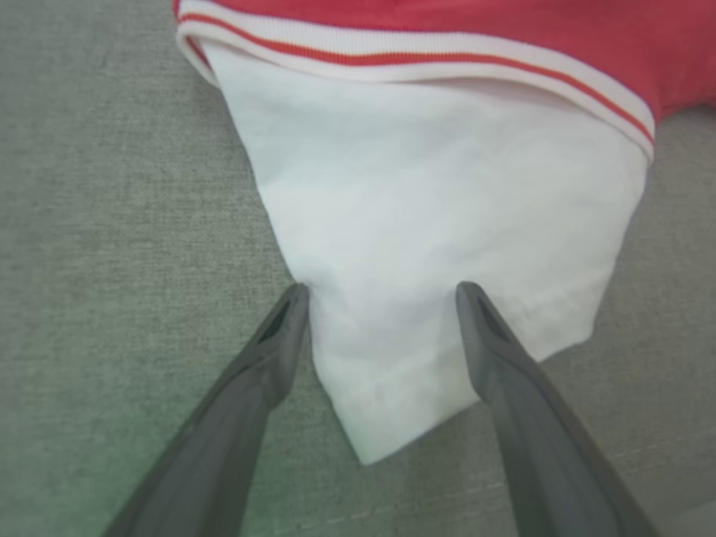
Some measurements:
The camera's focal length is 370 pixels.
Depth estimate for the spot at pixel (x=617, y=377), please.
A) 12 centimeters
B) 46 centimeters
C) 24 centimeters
A
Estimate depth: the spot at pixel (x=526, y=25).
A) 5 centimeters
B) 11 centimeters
B
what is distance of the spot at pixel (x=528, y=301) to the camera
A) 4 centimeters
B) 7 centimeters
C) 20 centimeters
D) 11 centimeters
D
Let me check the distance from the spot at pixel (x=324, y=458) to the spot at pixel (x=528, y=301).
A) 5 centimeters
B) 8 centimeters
B
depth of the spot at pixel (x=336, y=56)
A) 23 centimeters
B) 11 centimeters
B
